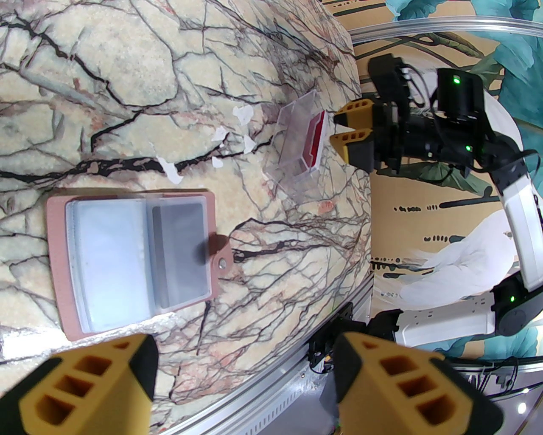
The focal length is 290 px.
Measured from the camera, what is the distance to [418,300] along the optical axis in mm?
676

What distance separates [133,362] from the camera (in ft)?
0.23

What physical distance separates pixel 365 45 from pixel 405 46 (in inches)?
5.32

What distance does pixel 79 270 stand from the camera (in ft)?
0.54

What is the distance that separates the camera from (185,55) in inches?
9.62

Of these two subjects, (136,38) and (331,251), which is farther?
(331,251)

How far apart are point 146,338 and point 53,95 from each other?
0.581 ft

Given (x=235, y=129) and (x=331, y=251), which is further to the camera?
(x=331, y=251)

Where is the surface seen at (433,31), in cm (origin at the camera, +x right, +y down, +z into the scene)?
(55.3, -52.4, 55.3)

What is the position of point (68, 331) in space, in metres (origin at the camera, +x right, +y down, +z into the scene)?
(-0.128, 0.088, 0.157)

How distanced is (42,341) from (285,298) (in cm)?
31.3

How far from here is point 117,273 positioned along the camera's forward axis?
18.5cm

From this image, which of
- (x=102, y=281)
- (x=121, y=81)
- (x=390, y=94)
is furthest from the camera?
(x=390, y=94)

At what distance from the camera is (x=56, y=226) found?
0.15m

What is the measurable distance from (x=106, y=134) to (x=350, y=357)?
20.8 centimetres

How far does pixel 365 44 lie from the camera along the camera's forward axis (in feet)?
2.32

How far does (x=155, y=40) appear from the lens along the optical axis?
0.710 ft

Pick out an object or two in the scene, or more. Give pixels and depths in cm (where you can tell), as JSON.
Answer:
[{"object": "black card", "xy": [178, 250], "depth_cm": 23.1}, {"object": "red card", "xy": [315, 140], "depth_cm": 32.1}, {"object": "clear plastic box", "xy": [292, 127]}]
